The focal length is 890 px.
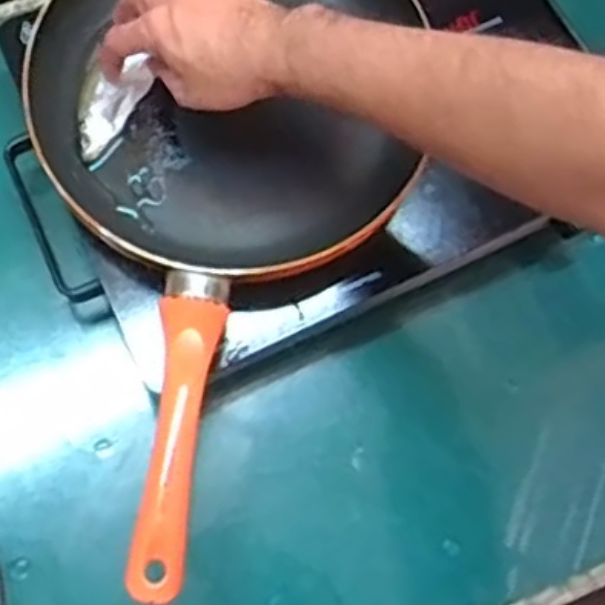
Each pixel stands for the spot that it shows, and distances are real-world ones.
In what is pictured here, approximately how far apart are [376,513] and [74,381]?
23.5 cm

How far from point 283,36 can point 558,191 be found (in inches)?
7.30

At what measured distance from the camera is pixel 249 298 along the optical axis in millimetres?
642

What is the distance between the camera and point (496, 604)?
665 millimetres

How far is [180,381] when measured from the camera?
524mm

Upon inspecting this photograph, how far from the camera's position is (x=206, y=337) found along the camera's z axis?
0.543m

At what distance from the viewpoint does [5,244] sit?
2.291 ft

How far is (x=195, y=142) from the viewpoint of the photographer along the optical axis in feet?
2.097

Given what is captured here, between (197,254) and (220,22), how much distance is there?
6.39 inches

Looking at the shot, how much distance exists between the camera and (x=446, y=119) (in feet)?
1.484

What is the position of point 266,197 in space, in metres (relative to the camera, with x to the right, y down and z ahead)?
(-0.026, -0.076, 0.632)

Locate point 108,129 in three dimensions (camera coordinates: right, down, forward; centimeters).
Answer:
(-14.0, -12.4, 62.2)

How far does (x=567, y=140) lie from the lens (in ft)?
1.344

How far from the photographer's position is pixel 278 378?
2.136 feet

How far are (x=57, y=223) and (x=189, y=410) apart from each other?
0.206 metres

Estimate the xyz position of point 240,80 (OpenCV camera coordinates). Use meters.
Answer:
(-0.038, -0.135, 0.529)
